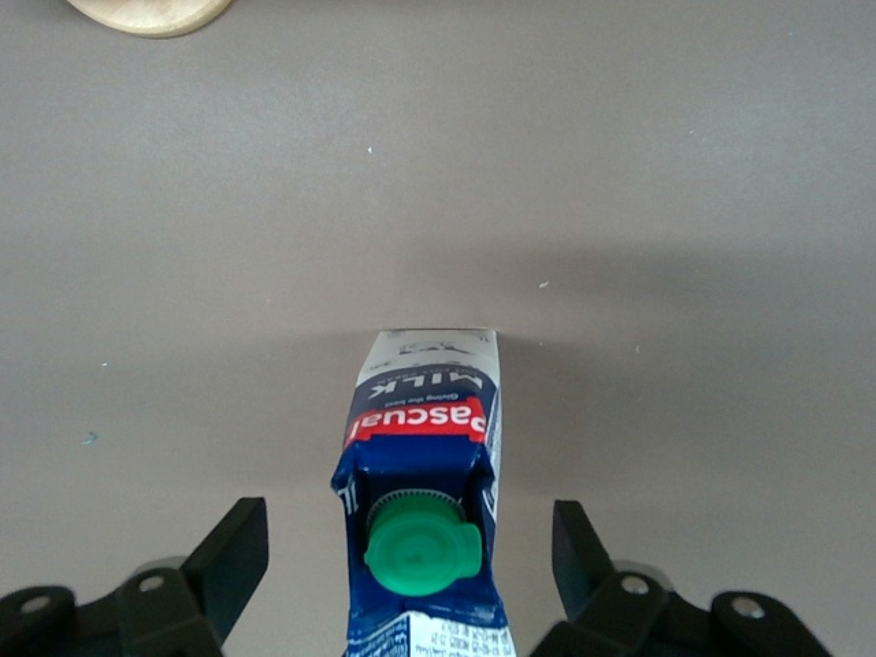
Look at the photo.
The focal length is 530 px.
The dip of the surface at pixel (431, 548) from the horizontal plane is 3°.
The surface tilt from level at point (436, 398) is 87°.
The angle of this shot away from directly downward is 14°.
